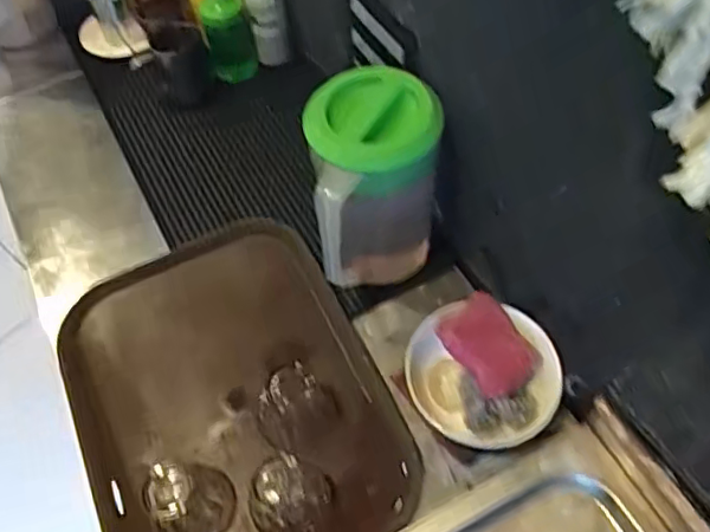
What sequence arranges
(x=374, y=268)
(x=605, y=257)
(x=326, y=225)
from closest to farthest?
(x=605, y=257)
(x=326, y=225)
(x=374, y=268)

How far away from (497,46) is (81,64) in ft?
2.07

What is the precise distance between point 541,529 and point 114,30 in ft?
2.86

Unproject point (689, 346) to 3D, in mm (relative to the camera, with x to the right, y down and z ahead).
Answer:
(238, 58, 474)

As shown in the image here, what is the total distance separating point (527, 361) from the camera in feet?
2.21

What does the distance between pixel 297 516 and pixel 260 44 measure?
67.6cm

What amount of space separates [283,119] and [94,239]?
0.31 meters

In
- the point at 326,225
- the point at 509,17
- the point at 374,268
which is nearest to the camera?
the point at 326,225

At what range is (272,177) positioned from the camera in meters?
1.00

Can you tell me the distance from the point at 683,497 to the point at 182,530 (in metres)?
0.44

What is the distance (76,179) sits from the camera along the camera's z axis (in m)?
0.92

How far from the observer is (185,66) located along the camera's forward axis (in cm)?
91.2

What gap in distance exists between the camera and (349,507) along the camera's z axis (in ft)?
2.14

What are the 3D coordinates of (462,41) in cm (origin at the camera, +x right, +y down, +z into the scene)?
(14.1, -29.5, 87.8)

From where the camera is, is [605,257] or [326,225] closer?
[605,257]

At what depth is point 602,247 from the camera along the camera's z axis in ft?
1.83

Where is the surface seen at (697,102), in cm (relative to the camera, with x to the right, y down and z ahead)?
(15.1, -7.2, 29.3)

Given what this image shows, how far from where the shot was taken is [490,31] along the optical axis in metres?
0.88

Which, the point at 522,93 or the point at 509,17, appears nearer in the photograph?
the point at 509,17

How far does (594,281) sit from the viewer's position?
57.7 centimetres

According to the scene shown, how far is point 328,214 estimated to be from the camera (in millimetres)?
612

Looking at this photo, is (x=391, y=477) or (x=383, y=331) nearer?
(x=391, y=477)

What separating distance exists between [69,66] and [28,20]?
136 millimetres
